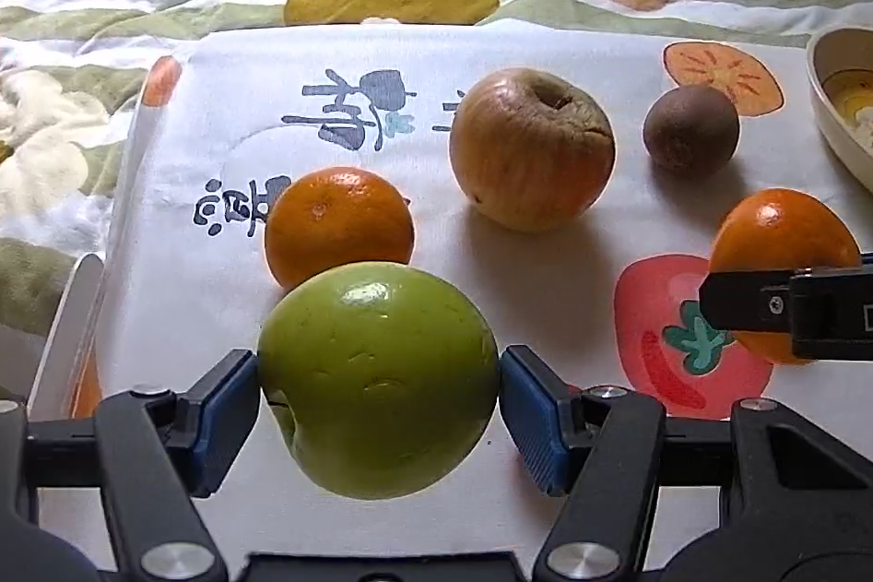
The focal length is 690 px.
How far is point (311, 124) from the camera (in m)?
0.367
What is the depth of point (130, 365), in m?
0.261
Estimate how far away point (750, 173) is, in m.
0.341
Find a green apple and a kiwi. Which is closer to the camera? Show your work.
Green apple: at (379, 365), depth ≈ 12.9 cm
Kiwi: at (691, 128), depth ≈ 32.1 cm
Depths: 12.9 < 32.1
Closer: green apple
